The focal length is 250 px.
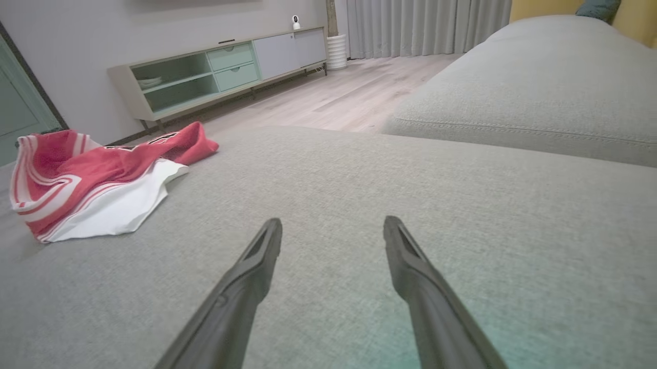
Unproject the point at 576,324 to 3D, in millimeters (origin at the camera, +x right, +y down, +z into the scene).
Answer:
(102, 49, 99)

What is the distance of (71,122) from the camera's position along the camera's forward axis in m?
1.61

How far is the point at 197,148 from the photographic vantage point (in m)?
0.34

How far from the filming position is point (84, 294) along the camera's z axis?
0.17 m

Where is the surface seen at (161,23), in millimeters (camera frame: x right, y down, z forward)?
(-1264, -1381, 1851)

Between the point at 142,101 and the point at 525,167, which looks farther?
the point at 142,101

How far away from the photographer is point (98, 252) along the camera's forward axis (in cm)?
20.7

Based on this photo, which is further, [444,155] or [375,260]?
[444,155]

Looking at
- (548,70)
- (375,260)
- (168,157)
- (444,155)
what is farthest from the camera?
(548,70)

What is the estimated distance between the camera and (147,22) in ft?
5.83

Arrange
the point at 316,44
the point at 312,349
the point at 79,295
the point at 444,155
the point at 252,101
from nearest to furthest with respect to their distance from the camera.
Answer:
1. the point at 312,349
2. the point at 79,295
3. the point at 444,155
4. the point at 252,101
5. the point at 316,44

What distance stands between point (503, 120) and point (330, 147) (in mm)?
290

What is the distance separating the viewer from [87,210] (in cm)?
26.3

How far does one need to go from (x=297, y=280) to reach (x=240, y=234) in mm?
68

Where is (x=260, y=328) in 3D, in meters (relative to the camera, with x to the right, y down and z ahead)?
(-0.034, 0.061, 0.125)

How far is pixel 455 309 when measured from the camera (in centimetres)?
6.5

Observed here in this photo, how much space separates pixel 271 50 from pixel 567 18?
6.943ft

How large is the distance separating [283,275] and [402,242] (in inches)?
3.29

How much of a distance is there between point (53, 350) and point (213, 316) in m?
0.17

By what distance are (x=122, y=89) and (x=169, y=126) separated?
1.183 ft

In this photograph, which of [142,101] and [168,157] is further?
[142,101]

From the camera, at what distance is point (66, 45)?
58.17 inches

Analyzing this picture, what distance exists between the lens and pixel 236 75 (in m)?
2.07
